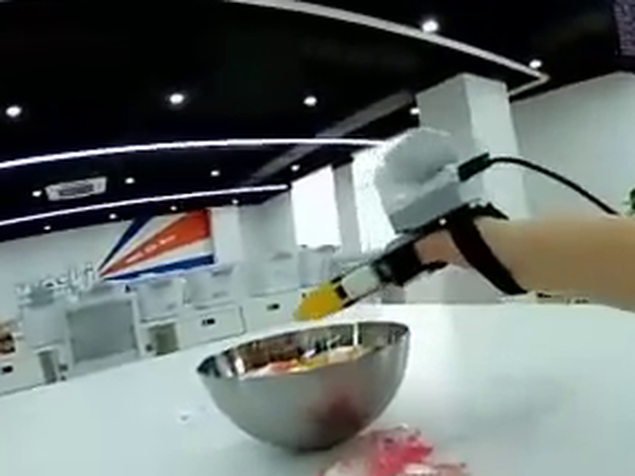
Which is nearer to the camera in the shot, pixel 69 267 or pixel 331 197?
pixel 331 197

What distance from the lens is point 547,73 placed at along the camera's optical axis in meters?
4.614

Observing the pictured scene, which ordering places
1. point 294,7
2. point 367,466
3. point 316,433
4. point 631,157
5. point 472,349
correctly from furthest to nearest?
point 631,157, point 294,7, point 472,349, point 316,433, point 367,466

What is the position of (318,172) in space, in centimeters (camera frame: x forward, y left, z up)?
(629.5, 0.5, 87.4)

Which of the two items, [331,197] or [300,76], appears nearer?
[300,76]

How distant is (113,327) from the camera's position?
2.189 meters

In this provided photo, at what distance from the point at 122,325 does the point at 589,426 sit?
2.295 m

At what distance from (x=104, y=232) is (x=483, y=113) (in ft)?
19.285

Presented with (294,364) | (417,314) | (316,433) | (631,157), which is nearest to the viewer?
(316,433)

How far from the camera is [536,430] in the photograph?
32.3cm

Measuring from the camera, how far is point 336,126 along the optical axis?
6.007m

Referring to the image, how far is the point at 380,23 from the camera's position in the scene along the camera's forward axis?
341.2 cm

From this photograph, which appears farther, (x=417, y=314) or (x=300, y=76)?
(x=300, y=76)

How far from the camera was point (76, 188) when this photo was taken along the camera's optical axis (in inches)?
235.62

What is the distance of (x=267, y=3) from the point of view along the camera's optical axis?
114.67 inches

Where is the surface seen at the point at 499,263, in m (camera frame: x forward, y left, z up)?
(0.335, -0.138, -0.018)

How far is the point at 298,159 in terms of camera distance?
634.9 centimetres

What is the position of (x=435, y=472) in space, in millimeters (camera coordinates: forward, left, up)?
(267, -70, -152)

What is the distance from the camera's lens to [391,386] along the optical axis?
368 millimetres

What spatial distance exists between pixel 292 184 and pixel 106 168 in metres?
2.693

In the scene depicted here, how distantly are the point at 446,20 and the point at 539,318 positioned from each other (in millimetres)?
3665

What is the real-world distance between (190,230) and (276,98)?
2.646 meters

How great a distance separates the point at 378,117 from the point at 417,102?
2.998 ft
